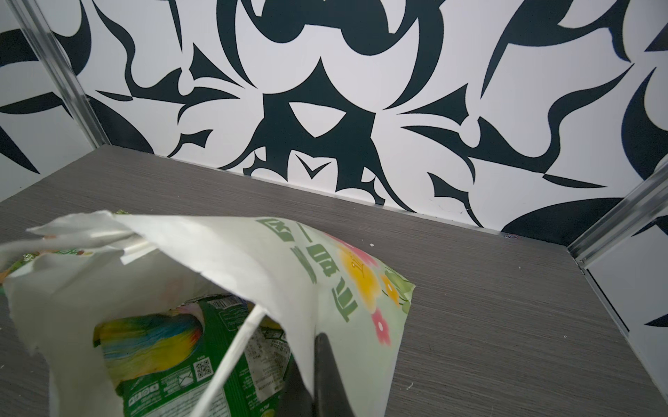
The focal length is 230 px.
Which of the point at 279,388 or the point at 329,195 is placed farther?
the point at 329,195

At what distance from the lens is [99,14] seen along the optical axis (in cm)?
45.4

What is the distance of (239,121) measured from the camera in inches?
20.65

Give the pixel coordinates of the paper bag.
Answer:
[253,260]

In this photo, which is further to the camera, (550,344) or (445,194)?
(445,194)

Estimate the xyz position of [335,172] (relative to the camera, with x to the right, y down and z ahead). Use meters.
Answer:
(0.037, -0.083, 0.543)

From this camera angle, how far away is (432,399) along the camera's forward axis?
284 millimetres

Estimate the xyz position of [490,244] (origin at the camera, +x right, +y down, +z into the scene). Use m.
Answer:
(0.347, 0.063, 0.470)

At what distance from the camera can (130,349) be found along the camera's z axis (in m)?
0.162

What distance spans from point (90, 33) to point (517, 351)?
0.932 m

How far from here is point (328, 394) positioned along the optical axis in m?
0.063

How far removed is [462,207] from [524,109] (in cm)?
20.0

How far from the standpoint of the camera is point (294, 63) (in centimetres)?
42.9

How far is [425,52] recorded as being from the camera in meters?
0.375

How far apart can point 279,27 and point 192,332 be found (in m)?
0.444

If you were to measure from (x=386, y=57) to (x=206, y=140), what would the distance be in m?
0.437

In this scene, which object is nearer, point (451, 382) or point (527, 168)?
point (451, 382)

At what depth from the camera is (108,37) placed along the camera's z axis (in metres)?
0.478
